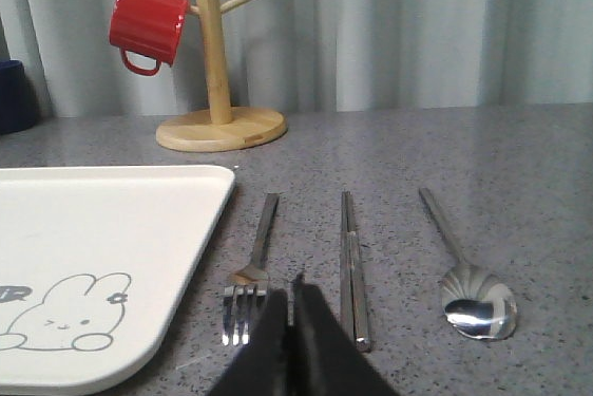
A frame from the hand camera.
[request] Turn this picture upside down. Is the spoon near (466, 279) then on the left or right of the fork near (250, 270)?
[reply] Left
[request] Which side of the spoon near (466, 279) is its near side to the gripper, right or left, as the camera sees it?
[reply] Left
